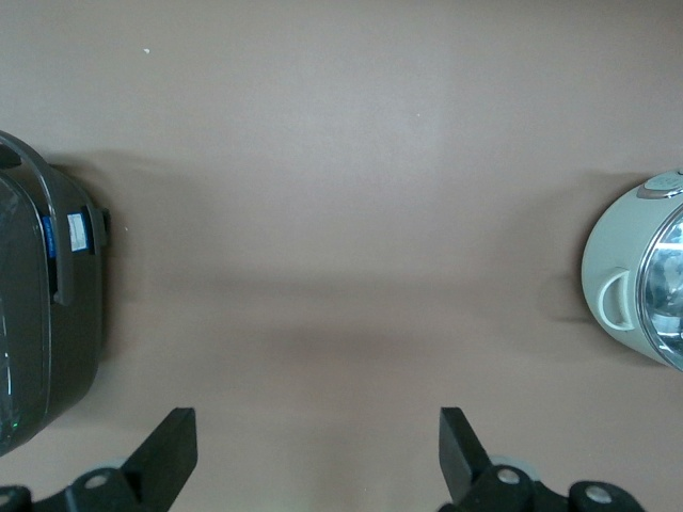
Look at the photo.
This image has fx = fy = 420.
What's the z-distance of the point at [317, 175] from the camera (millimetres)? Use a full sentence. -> The point at [317, 175] lies at roughly 569 mm from the camera.
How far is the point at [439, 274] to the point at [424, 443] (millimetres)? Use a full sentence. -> The 3D distance between the point at [439, 274] and the point at [424, 443] comes to 263 mm.
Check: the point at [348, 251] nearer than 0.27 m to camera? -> No.
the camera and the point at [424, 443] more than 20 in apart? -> Yes.
